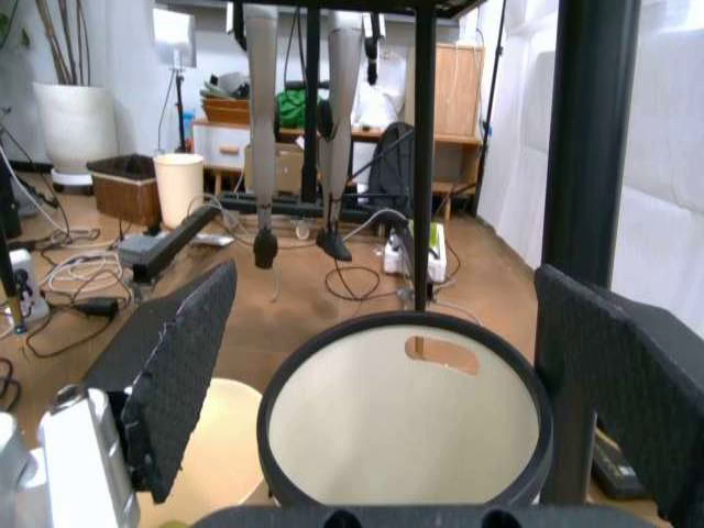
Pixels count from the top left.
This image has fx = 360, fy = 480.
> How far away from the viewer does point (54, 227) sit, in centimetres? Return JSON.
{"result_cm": 186.2}
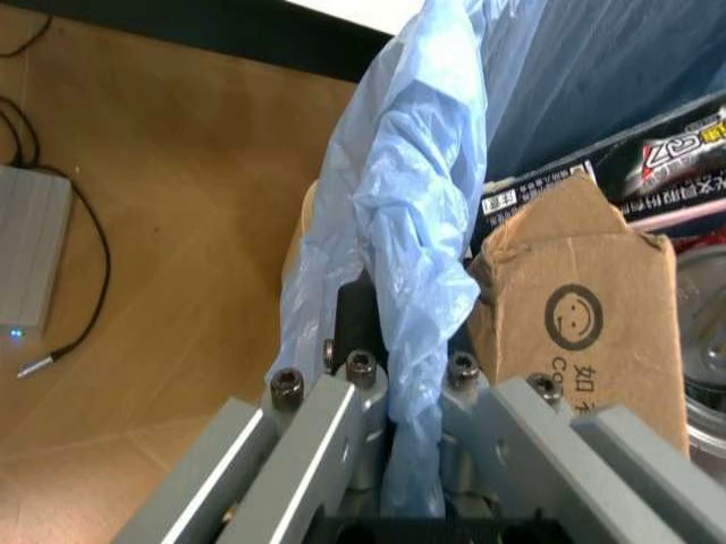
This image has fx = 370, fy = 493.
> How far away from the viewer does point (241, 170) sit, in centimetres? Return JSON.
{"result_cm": 103.6}
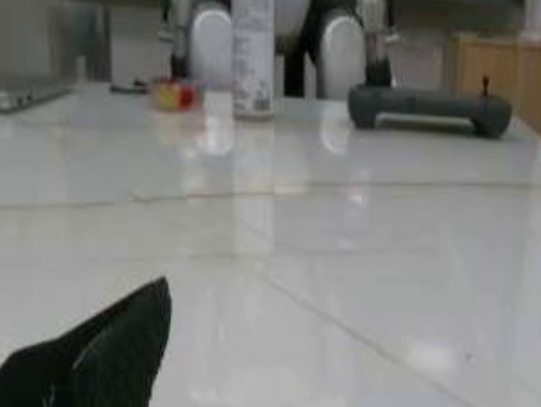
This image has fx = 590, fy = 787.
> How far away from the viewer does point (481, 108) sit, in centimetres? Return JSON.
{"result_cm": 74.7}
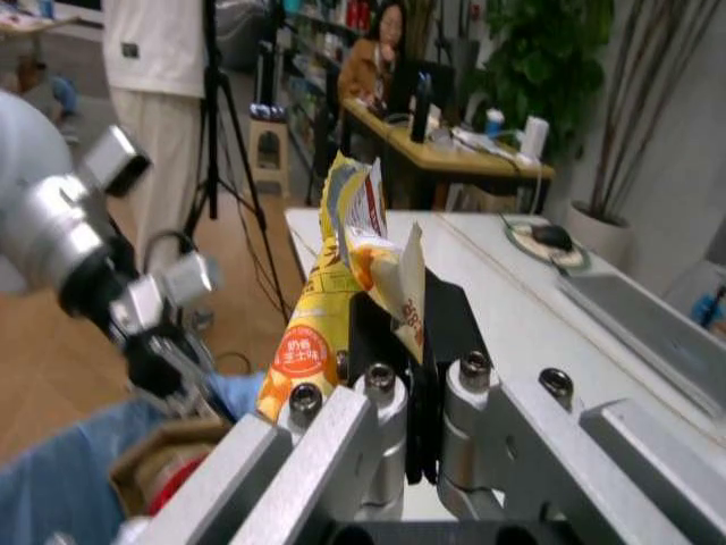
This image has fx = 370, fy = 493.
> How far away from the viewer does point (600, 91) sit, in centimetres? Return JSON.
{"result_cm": 267.2}
